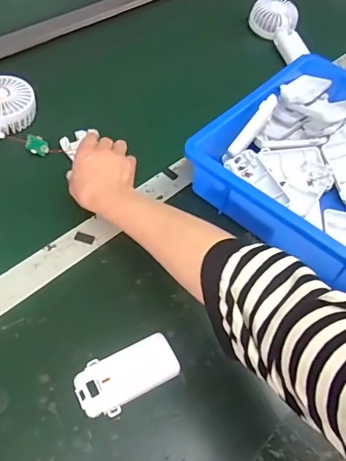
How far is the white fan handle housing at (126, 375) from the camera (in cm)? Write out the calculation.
Edge pixels: (78, 400), (173, 352)
True span ≈ 9.8 cm
Span in the image = √((173 − 78)² + (400 − 352)²) = 106 px
Focal length ≈ 440 px
Depth = focal length × true span / span in the image = 440 × 9.8 / 106 = 40.7 cm
